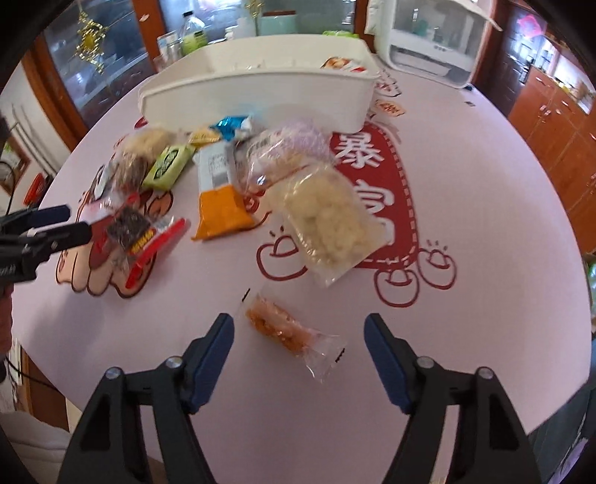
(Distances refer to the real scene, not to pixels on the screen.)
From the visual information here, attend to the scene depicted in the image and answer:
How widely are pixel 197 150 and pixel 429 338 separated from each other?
12.03 inches

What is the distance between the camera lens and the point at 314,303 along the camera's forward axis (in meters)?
0.163

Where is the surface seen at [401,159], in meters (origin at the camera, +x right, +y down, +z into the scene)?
(0.118, -0.112, 0.227)

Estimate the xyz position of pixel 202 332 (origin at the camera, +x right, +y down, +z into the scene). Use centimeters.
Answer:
(-7.3, 5.8, 15.5)

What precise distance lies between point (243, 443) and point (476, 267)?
25.0cm

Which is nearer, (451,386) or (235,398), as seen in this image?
(451,386)

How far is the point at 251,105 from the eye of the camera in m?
0.212

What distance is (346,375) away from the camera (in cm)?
14.0

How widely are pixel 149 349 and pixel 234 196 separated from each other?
15.0 cm

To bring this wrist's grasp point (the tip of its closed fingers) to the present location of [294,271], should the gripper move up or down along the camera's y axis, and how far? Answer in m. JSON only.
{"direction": "up", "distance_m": 0.025}

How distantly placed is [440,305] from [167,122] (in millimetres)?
376

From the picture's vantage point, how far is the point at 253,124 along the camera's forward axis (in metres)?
0.201

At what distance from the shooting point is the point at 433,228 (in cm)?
18.8

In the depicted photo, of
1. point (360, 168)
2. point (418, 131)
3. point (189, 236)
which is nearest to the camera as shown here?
point (189, 236)

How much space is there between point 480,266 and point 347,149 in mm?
189

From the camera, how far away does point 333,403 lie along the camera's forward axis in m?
0.132

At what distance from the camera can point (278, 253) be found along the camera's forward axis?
0.180m

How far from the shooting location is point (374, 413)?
12.7 cm

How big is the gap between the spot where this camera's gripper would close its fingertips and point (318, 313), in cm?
3.3

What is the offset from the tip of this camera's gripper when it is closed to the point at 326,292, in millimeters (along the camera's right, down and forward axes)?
(19, -10, 37)

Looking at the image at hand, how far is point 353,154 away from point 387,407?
0.242 metres

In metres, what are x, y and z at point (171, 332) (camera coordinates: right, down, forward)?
(-0.101, 0.060, 0.154)

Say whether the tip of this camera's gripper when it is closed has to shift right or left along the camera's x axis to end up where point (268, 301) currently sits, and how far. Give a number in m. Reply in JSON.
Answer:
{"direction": "left", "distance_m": 0.023}

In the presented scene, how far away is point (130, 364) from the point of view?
0.460 ft

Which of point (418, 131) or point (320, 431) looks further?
point (418, 131)

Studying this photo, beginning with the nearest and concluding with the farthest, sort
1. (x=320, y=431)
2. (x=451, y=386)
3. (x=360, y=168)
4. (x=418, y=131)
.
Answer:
(x=451, y=386) < (x=320, y=431) < (x=360, y=168) < (x=418, y=131)

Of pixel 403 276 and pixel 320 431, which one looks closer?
pixel 320 431
